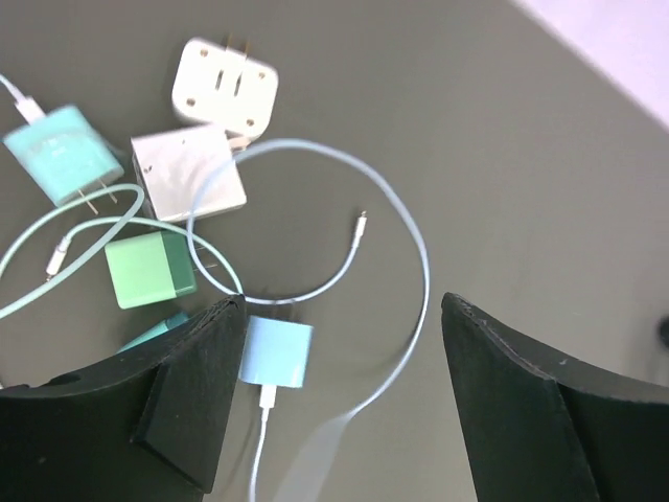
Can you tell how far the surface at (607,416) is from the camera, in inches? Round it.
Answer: roughly 2 in
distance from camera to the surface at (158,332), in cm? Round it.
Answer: roughly 24 cm
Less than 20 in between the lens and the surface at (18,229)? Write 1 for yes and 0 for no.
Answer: 1
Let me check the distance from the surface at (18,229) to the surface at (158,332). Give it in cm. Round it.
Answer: roughly 10 cm
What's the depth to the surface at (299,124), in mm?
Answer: roughly 311 mm
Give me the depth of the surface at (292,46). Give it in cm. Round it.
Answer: roughly 31 cm
